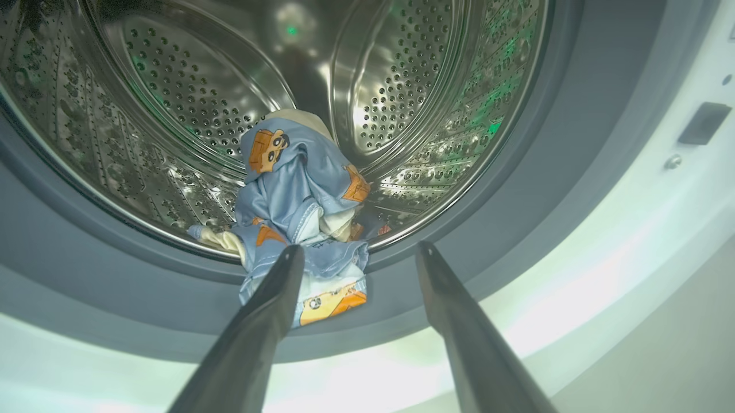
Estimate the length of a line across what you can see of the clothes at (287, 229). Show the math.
Actual size ≈ 13.2 cm
Edges: (242, 264), (361, 175)
Size in pixels = √((361 - 242)² + (264 - 175)²) = 149 px
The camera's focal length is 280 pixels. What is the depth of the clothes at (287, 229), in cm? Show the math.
Distance = focal length × actual size / size in pixels = 280 × 13.2 / 149 = 24.8 cm
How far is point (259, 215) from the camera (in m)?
0.24
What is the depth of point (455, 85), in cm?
45.1
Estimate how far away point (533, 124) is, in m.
0.17
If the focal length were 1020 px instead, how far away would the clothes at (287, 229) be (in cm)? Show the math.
Distance = focal length × actual size / size in pixels = 1020 × 13.2 / 149 = 90.4 cm
